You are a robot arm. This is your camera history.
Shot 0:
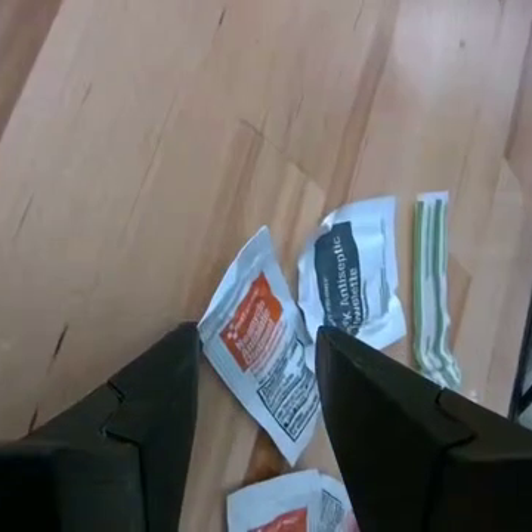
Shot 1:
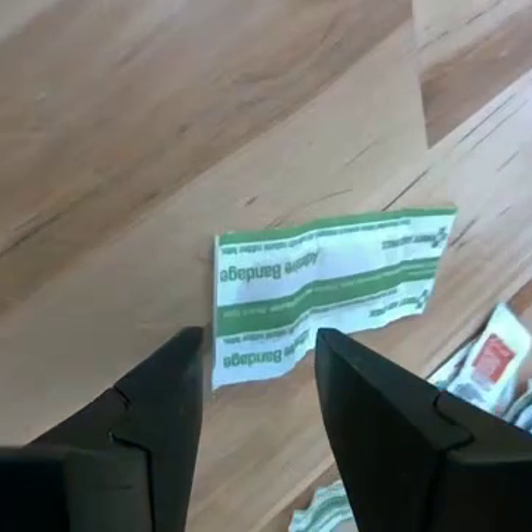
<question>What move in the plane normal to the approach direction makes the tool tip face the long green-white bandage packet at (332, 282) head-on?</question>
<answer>2.0 centimeters right, then 1.1 centimeters up.</answer>
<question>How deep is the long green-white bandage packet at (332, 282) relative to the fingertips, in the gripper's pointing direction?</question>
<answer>1.5 centimeters.</answer>
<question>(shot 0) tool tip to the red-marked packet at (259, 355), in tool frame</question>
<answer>0.2 centimeters right, then 0.9 centimeters down, then 1.5 centimeters forward.</answer>
